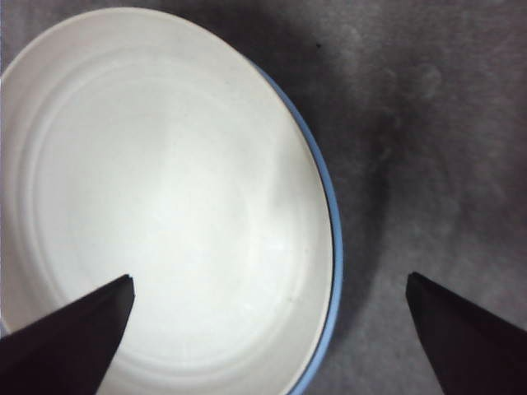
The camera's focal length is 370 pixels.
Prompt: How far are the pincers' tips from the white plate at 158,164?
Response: 10.9 centimeters.

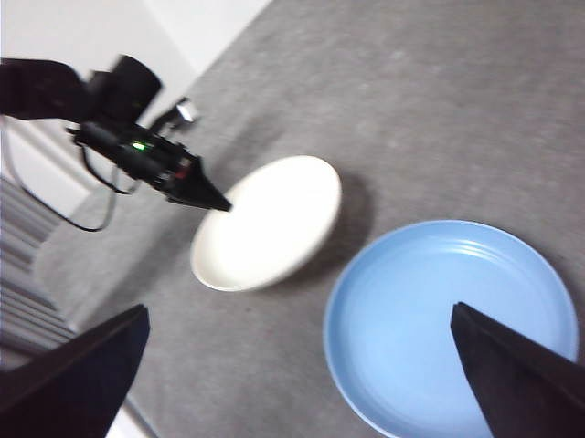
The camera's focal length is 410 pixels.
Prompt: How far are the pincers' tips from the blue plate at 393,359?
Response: 26.8 centimeters.

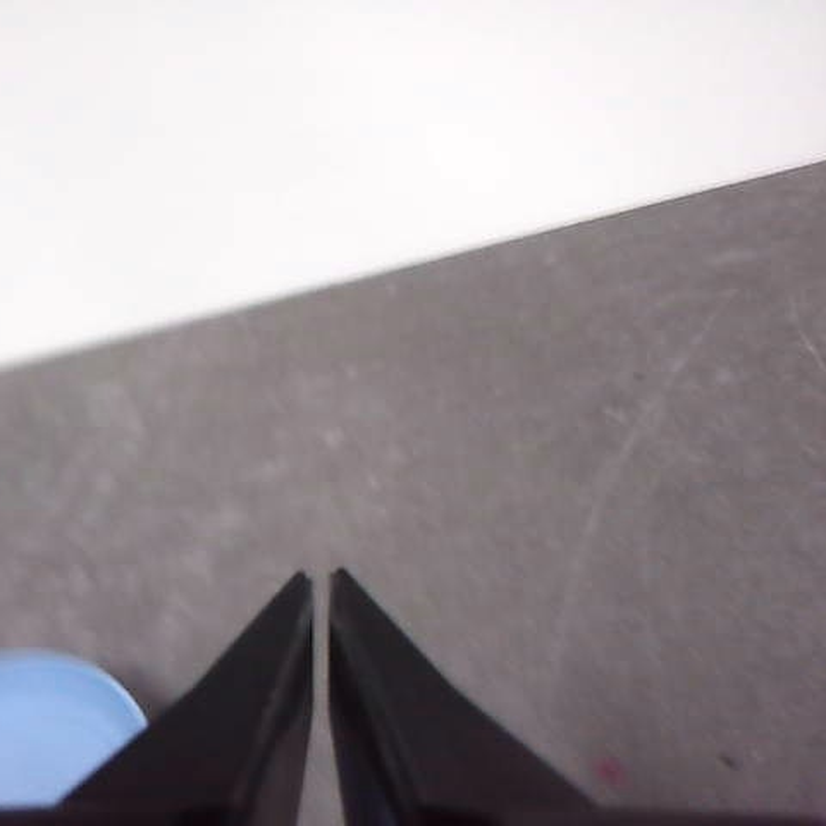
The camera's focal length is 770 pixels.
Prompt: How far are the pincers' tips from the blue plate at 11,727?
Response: 27.4 centimeters.

